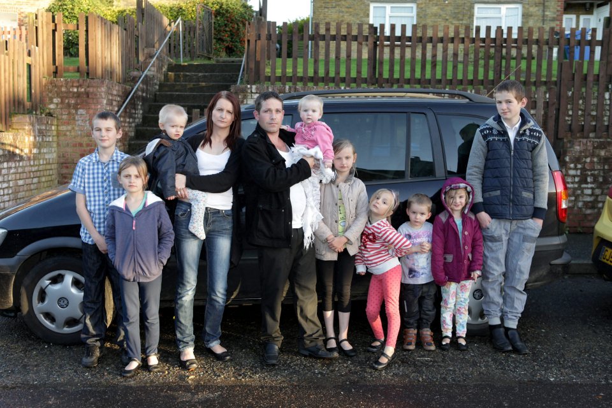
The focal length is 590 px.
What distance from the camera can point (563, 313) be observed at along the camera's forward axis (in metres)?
5.28

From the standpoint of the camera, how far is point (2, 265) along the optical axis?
14.0ft

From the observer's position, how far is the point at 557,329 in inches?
191

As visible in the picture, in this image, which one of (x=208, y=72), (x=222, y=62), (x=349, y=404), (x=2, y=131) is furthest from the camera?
(x=222, y=62)

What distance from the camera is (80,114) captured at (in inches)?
368

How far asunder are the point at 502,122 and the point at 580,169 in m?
5.00

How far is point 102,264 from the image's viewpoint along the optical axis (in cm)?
403

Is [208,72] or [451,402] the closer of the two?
[451,402]

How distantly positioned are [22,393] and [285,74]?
22.0ft

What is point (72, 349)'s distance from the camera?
4.34m

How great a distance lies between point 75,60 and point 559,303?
10.4 meters

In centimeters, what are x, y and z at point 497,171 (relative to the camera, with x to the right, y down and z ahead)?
(138, -23, 429)

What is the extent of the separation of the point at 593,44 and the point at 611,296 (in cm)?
480

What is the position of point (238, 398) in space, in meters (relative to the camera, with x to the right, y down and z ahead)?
(-0.41, 1.17, 3.56)

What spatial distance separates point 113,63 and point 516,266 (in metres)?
7.92

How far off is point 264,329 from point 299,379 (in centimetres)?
45

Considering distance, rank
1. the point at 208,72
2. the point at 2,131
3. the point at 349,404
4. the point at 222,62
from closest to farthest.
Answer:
1. the point at 349,404
2. the point at 2,131
3. the point at 208,72
4. the point at 222,62

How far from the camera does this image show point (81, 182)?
12.9 feet

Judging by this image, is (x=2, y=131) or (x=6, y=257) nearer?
(x=6, y=257)

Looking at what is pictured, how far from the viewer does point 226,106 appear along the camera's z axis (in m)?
3.90

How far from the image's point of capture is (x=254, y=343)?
4.50 metres

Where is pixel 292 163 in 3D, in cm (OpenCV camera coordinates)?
(-9, -27, 392)

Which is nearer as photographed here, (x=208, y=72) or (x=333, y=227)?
(x=333, y=227)
